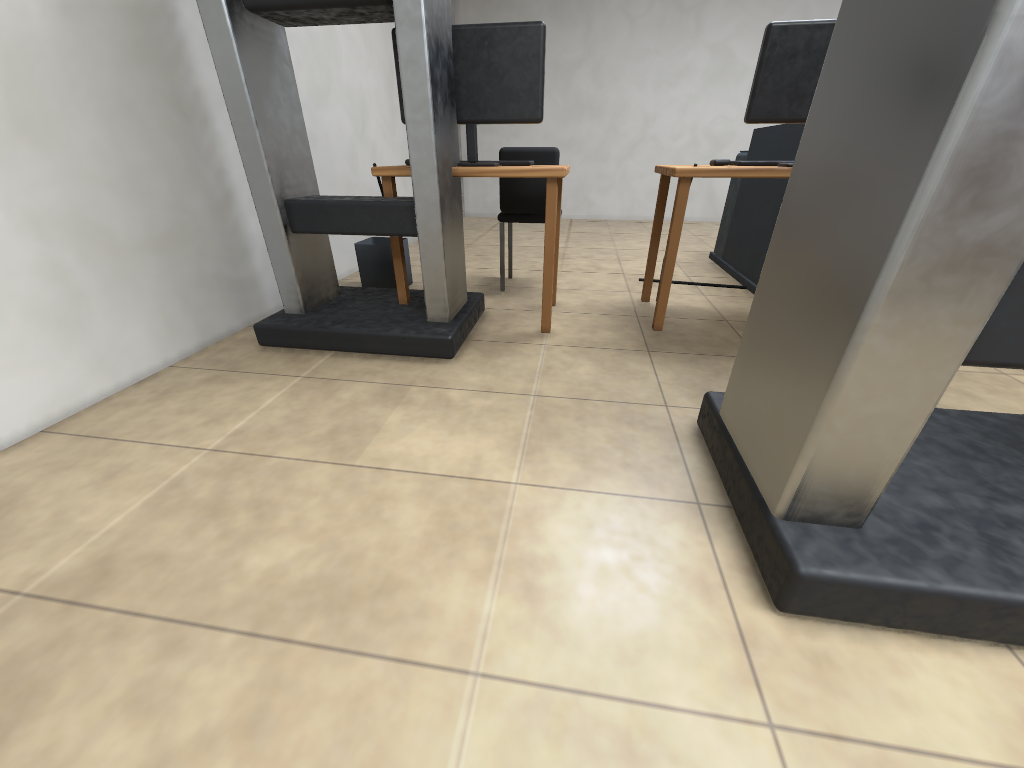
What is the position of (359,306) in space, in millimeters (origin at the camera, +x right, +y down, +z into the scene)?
(-818, -416, 2175)

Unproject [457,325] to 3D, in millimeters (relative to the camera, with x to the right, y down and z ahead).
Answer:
(-260, -279, 1935)

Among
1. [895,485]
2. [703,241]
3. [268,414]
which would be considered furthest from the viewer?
[703,241]

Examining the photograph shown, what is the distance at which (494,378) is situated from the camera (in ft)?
5.648

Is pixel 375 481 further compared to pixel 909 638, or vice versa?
pixel 375 481

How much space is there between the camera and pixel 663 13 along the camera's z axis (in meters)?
4.863

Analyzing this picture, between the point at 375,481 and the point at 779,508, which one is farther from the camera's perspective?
the point at 375,481

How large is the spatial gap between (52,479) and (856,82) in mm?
2164

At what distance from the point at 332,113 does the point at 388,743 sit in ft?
11.424

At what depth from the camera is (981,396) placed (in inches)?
62.72

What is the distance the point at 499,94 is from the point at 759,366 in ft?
5.188

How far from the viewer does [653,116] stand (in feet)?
17.591

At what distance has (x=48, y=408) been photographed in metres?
1.409

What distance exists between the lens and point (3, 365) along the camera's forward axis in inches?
50.73

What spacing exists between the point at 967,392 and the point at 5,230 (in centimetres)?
346.3

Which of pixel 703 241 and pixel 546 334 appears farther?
pixel 703 241

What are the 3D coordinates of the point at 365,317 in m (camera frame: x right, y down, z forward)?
(-0.732, -0.332, 2.026)

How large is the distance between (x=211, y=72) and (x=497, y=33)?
1.387 metres

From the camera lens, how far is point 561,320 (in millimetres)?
2330

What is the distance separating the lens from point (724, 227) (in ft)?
11.348

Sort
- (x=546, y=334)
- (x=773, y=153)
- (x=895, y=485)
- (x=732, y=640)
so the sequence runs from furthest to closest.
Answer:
(x=773, y=153) → (x=546, y=334) → (x=895, y=485) → (x=732, y=640)

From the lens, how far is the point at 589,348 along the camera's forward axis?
199.0 cm

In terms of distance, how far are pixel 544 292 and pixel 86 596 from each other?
184.6 centimetres
